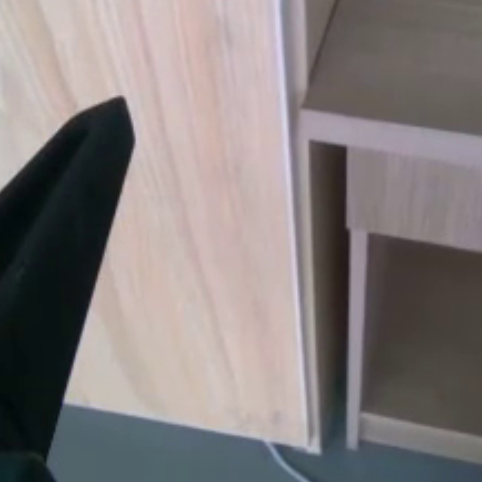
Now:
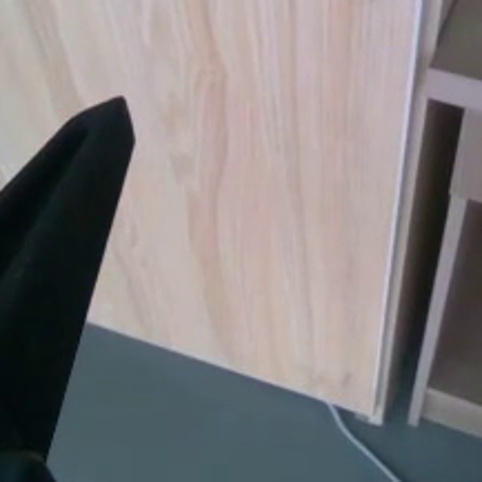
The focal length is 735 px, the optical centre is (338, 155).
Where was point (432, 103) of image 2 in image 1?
[313, 144]
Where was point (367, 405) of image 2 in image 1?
[301, 437]
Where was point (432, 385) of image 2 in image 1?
[365, 410]
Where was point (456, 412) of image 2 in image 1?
[394, 431]
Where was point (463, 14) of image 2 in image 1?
[335, 45]
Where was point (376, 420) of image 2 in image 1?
[314, 450]
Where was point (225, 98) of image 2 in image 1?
hidden
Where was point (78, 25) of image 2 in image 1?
out of view
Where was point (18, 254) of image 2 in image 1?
on the gripper
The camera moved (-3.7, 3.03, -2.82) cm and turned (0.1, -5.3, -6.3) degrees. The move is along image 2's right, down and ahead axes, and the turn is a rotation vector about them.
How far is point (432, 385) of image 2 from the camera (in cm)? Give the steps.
Same point in image 1: (365, 410)
Lens distortion: small
Without the rotation = (365, 410) rotated by (-0.1, 5.3, 6.3) degrees = (405, 418)
Parallax in y = 418 - 385 = 33 px
Pixels from centre = 418 - 155 = 263 px
Depth = (focal length × move down - pixels from centre × move ahead) / parallax = (735 × 3.03 - 263 × (-2.82)) / 33 = (2227.05 - (-741.66)) / 33 = 2968.71 / 33 = 90.0 cm
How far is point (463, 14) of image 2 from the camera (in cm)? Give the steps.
Same point in image 1: (335, 45)
Lens distortion: small
Without the rotation = (335, 45) rotated by (-0.1, 5.3, 6.3) degrees = (415, 50)
Parallax in x = 415 - 463 = -48 px
Pixels from centre = 415 - 338 = 77 px
Depth = (focal length × move right - pixels from centre × move ahead) / parallax = (735 × (-3.7) - 77 × (-2.82)) / (-48) = (-2719.5 - (-217.14)) / (-48) = -2502.36 / (-48) = 52.1 cm
